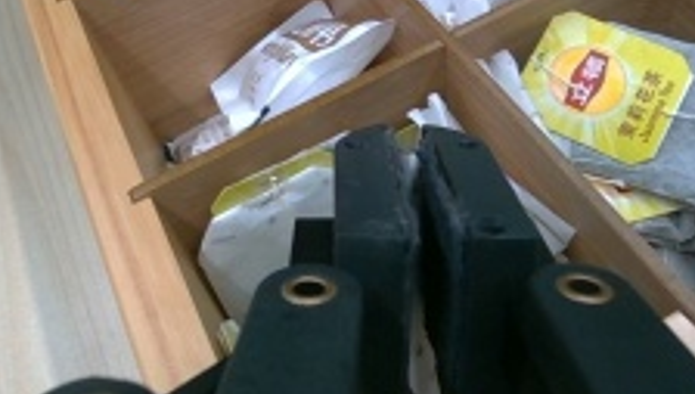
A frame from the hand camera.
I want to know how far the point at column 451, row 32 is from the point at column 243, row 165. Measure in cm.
About 5.2 centimetres.

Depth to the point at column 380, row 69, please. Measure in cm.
About 13.7 centimetres.

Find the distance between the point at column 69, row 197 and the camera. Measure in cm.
About 22.8 centimetres.

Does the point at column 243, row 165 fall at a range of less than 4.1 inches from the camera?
No.

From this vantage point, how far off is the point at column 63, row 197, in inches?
About 9.0 inches.

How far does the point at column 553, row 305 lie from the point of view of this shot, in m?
About 0.069 metres.

